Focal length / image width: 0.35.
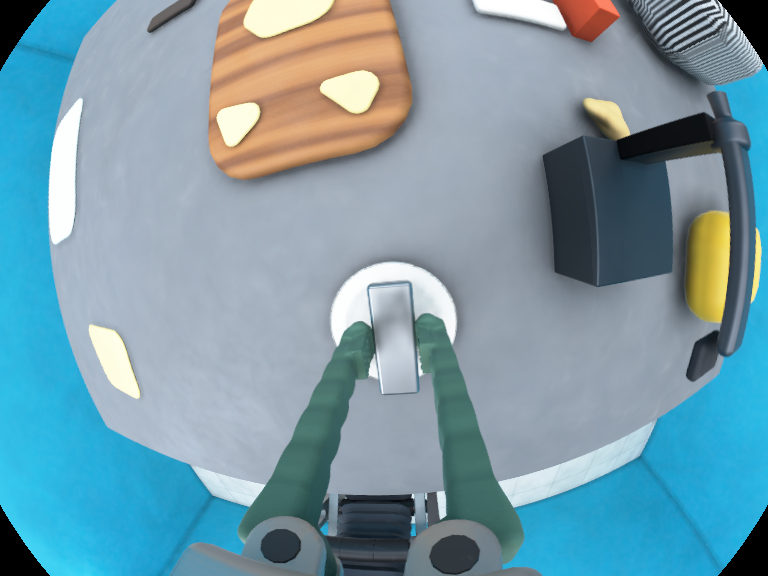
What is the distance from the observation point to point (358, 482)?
26.1 centimetres

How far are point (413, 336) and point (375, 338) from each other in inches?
0.95

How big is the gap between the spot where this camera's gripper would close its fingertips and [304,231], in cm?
10.8

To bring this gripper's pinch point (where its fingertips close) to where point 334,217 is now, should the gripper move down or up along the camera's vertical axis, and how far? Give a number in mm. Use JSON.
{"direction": "up", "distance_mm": 86}

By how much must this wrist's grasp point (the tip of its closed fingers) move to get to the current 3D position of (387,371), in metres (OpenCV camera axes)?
(-0.005, 0.024, 0.000)

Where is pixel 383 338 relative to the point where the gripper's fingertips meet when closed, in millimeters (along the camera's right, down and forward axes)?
(-7, 0, -5)

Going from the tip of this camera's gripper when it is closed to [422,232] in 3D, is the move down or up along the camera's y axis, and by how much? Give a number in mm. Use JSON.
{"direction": "up", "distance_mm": 73}

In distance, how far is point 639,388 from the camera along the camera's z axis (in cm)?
21.1

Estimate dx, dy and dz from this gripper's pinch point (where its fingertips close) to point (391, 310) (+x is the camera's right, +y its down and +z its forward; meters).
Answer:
(-0.002, -0.018, -0.009)

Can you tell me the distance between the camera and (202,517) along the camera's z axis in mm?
1219

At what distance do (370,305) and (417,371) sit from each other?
0.180ft

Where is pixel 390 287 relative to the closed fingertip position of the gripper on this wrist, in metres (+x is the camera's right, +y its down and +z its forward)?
(-0.003, -0.032, -0.012)

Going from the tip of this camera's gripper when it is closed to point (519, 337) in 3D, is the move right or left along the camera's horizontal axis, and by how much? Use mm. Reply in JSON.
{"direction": "right", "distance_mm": 110}

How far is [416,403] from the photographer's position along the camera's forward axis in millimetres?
228

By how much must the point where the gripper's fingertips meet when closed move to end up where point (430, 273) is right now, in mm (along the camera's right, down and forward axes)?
(27, -42, 23)

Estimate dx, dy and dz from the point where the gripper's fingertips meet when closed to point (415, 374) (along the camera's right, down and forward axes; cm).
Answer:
(1.4, 2.6, -0.1)

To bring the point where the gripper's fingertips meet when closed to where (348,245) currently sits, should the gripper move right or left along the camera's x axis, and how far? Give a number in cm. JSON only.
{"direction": "left", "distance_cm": 3.4}

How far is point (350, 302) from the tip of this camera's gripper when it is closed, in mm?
50

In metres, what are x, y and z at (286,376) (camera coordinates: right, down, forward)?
(-0.093, 0.084, 0.232)

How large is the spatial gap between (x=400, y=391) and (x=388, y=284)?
75 millimetres
